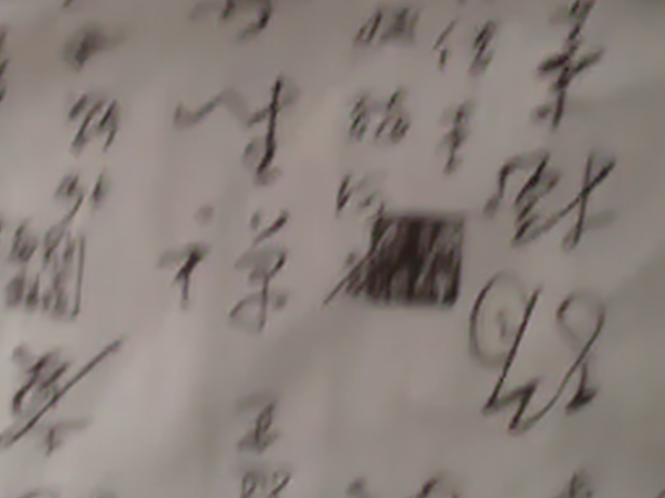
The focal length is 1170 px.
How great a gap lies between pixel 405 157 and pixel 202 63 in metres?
0.073

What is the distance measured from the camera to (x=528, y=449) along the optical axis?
1.243ft

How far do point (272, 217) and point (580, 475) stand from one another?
0.424 ft

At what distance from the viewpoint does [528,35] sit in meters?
0.384

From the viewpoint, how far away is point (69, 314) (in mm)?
384

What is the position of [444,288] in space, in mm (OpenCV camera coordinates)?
(36, 13, 382)

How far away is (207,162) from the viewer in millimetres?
386

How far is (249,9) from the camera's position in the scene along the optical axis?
37.2cm

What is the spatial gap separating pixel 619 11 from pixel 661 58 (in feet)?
0.068

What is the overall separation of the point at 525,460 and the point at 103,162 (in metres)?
0.167

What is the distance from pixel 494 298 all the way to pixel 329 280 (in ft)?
0.176

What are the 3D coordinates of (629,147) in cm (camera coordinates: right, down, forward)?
(9.7, -3.3, 38.3)

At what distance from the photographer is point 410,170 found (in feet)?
1.259

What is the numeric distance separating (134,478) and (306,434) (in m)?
0.057

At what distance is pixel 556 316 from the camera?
1.250 feet

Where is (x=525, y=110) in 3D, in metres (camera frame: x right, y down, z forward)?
(0.063, -0.045, 0.384)

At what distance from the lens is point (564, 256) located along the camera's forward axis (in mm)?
382

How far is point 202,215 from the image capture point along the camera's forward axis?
38.5 centimetres
